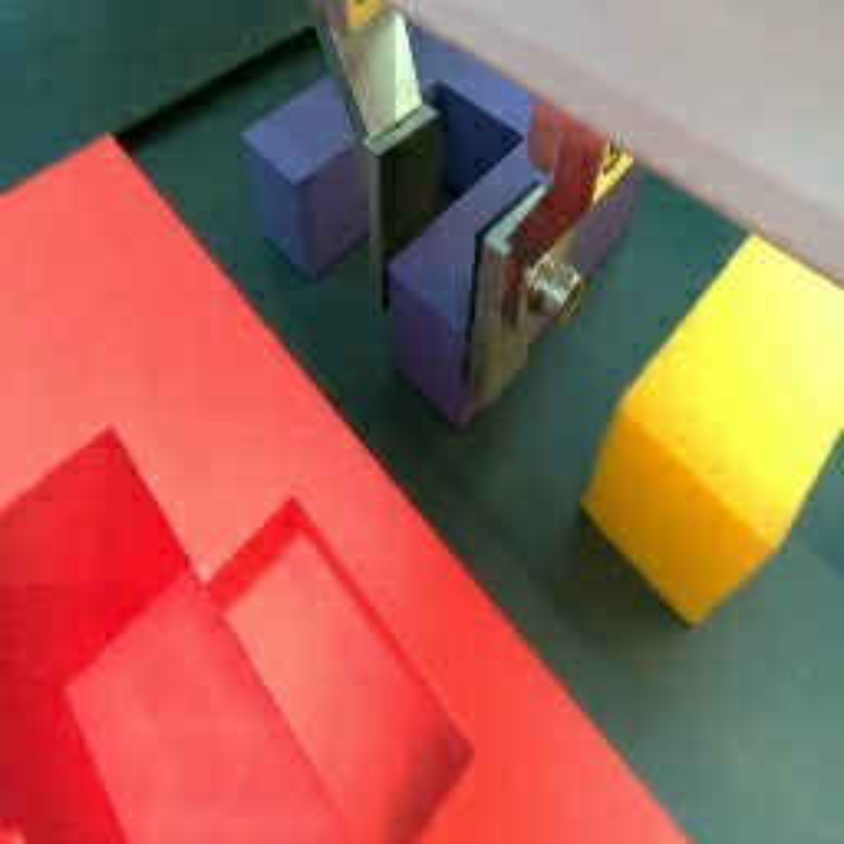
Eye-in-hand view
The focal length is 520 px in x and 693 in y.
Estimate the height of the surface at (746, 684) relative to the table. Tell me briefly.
Its height is 0.000 m.
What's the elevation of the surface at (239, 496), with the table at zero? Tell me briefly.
It's 0.054 m up.
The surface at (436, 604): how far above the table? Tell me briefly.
It's 0.054 m up.
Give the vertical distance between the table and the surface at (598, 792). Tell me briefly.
It's 0.054 m up.
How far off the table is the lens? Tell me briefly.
The camera is at 0.128 m.
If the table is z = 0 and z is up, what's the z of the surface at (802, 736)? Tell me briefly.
Its height is 0.000 m.
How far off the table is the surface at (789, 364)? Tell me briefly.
It's 0.037 m up.
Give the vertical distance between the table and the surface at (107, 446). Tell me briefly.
Its height is 0.050 m.
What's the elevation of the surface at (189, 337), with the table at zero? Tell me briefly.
Its height is 0.054 m.
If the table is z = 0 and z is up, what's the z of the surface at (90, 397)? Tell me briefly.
It's 0.054 m up.
